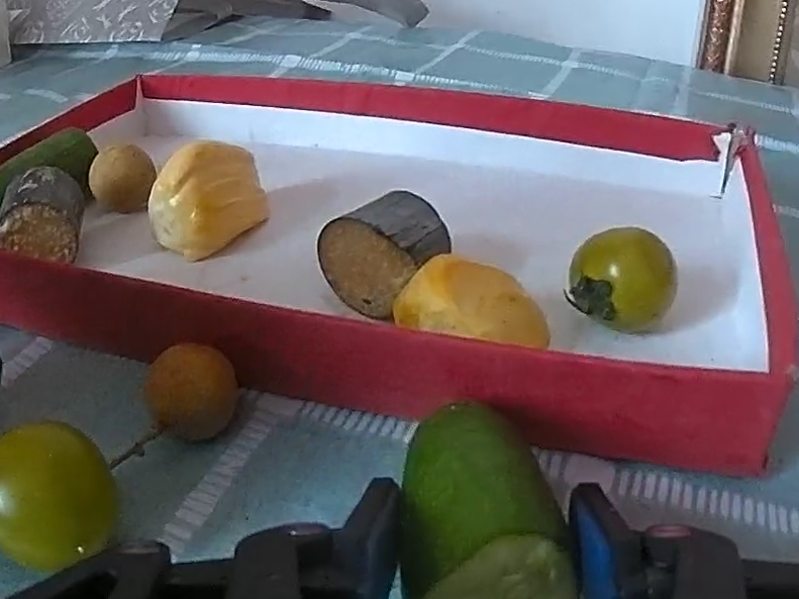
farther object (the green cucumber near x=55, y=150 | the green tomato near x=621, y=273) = The green cucumber
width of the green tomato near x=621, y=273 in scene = 3 centimetres
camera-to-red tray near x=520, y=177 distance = 34 centimetres
